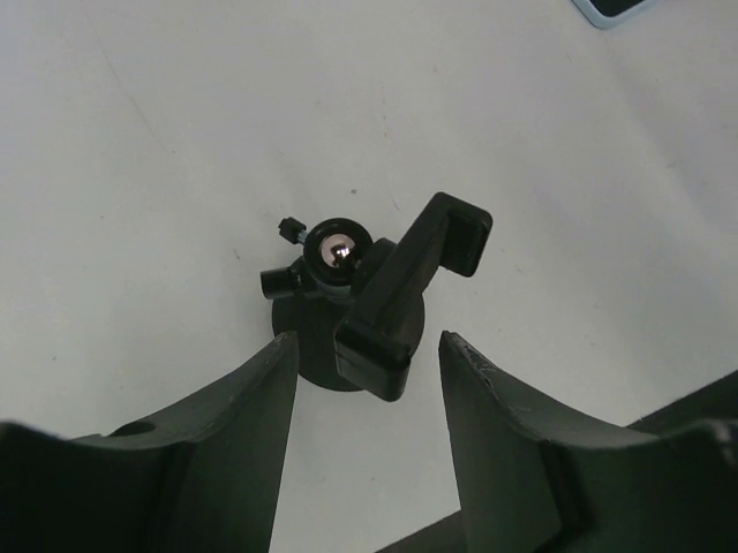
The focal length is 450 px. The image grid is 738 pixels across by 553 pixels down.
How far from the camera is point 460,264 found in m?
0.176

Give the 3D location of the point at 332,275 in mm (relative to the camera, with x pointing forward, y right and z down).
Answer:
(184, -16, -2)

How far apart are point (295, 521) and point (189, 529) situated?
0.900 feet

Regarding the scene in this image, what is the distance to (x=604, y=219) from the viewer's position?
1.181 feet

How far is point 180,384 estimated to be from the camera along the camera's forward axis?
0.328 meters

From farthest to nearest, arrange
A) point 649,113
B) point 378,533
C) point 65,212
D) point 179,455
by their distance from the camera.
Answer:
point 649,113
point 65,212
point 378,533
point 179,455

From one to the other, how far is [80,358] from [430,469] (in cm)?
26.9

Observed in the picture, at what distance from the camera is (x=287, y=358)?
0.446 feet

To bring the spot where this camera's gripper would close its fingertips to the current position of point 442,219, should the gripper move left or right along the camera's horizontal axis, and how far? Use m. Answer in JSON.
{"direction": "right", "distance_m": 0.027}

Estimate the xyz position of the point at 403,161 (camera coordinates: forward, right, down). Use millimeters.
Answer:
(370, 25, -97)

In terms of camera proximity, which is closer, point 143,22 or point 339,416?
point 339,416

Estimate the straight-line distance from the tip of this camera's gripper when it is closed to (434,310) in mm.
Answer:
199

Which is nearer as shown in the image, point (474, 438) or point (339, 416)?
point (474, 438)

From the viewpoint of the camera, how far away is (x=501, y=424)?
78mm

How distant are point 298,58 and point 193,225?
0.173 m

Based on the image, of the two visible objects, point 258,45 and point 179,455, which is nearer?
point 179,455

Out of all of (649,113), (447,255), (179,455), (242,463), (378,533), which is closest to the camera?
(179,455)

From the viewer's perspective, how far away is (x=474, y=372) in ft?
0.346

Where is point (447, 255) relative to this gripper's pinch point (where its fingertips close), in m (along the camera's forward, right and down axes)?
(0.027, 0.031, -0.027)

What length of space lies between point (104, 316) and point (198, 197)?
0.115 metres

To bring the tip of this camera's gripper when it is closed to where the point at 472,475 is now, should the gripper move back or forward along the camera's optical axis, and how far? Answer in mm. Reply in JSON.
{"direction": "back", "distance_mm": 47}

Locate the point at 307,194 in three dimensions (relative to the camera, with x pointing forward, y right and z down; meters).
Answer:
(0.363, -0.053, -0.069)

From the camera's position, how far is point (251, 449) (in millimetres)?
97

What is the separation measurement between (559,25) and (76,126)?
1.407 feet

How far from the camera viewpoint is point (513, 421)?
3.02 inches

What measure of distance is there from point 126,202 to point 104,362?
0.127m

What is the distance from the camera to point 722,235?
0.358 meters
